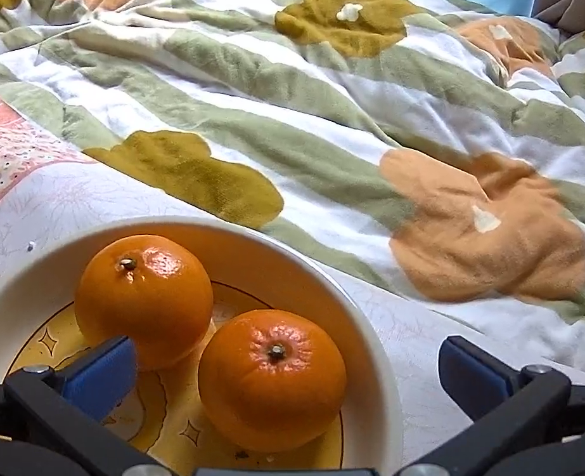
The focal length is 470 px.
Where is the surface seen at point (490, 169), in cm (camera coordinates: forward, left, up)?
(58.8, -26.4, 9.1)

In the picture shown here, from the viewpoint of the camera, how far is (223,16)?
80.7cm

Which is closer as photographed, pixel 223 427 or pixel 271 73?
pixel 223 427

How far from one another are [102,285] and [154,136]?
0.48m

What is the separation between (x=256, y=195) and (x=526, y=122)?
405 mm

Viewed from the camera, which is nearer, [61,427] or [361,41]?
[61,427]

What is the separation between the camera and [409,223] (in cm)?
51.4

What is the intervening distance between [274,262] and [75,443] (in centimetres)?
16.2

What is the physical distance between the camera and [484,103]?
620 mm

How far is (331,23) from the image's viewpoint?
783 mm

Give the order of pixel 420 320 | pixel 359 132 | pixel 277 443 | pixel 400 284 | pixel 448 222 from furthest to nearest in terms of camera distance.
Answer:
pixel 359 132, pixel 448 222, pixel 400 284, pixel 420 320, pixel 277 443

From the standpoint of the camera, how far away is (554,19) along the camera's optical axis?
0.91 metres

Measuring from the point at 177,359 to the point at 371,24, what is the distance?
714 mm

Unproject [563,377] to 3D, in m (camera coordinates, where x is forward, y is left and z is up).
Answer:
(0.082, -0.055, -0.029)

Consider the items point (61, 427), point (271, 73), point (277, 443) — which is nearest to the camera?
point (61, 427)

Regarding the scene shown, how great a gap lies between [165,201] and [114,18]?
0.70 m

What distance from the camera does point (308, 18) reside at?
802mm

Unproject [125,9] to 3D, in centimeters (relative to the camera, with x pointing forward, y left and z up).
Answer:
(84.4, 34.1, 46.6)

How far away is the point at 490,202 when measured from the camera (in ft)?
1.82

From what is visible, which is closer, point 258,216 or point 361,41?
point 258,216

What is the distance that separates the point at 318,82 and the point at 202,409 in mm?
573

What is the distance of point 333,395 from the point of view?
17.1cm

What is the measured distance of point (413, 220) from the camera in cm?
51.5
